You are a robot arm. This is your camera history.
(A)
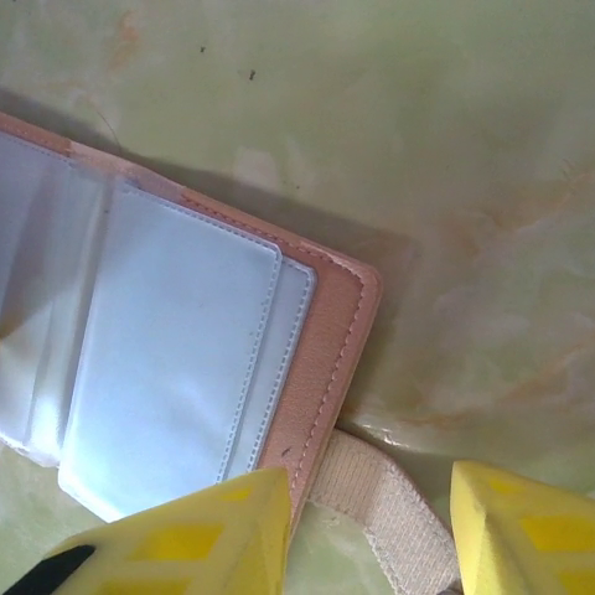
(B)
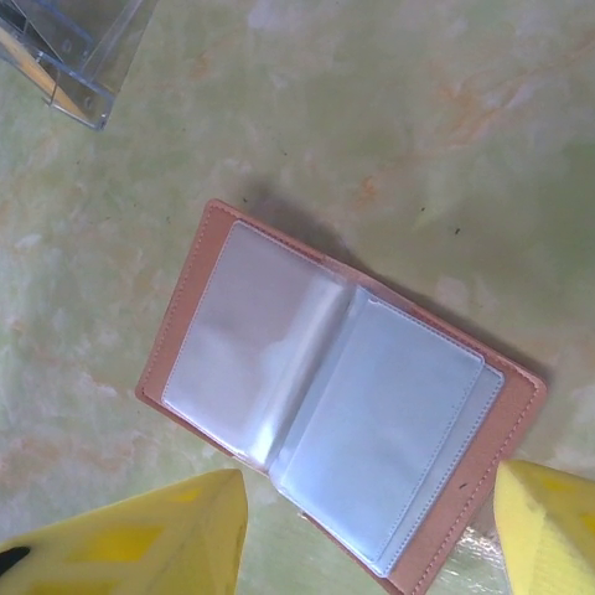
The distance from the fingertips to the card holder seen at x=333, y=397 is 11.1 centimetres.
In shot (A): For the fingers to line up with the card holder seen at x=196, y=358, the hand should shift 4.4 centimetres left.
